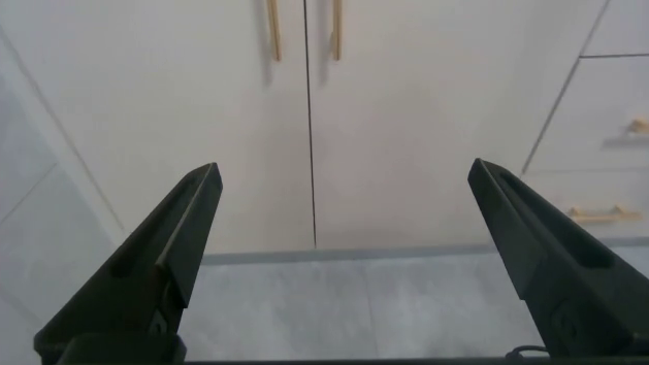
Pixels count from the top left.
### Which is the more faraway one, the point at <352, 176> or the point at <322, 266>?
point at <322, 266>

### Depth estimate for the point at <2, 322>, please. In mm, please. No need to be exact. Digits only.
462

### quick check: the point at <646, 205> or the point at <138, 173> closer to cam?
point at <138, 173>

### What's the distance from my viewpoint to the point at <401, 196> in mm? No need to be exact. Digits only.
696

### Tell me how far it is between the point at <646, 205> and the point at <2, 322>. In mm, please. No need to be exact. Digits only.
1269

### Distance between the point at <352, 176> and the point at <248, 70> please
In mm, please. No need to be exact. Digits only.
277

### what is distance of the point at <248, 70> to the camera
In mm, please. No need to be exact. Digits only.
496

